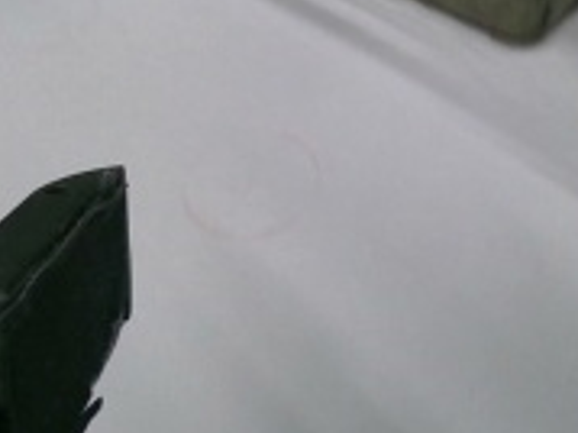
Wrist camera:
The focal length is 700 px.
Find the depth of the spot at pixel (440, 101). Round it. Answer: About 21 cm from the camera.
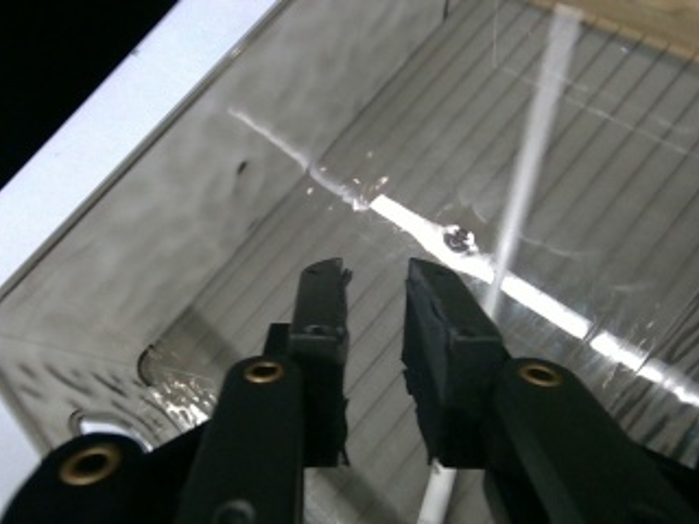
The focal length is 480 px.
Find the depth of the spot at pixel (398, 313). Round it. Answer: About 18 cm from the camera.
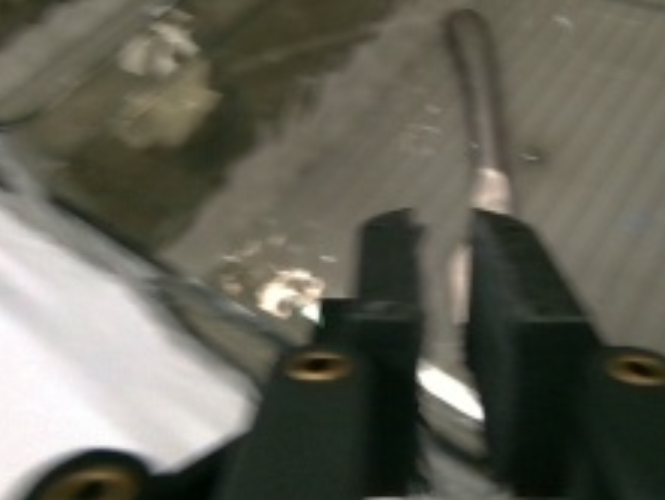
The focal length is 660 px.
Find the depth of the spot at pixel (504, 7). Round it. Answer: About 30 cm from the camera.
